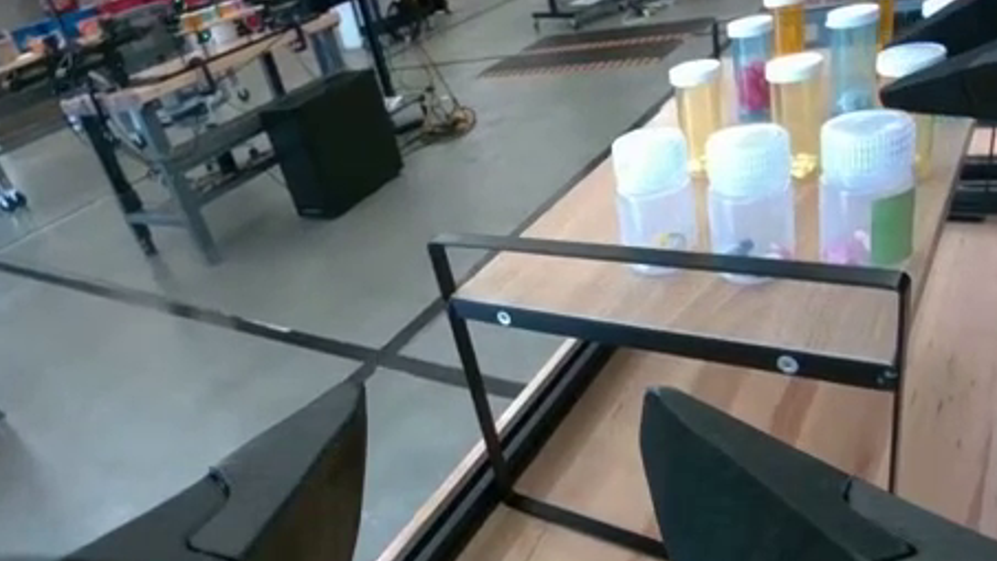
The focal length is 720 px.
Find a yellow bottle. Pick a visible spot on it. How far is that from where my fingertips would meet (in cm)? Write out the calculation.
Where the fingertips would meet: at (519, 421), depth ≈ 11.0 cm
Yellow bottle: at (793, 71), depth ≈ 34.8 cm
Forward = object depth − fingertip depth = 34.8 − 11.0 = 23.8 cm
Right of the fingertips ≈ 15.7 cm
Down from the fingertips ≈ -13.0 cm
Distance = √(forward² + right² + down²) = √(23.8² + 15.7² + (-13.0)²) = 31.3 cm
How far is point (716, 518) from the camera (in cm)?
8.3
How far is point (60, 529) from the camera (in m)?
1.82
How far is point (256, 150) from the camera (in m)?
3.67
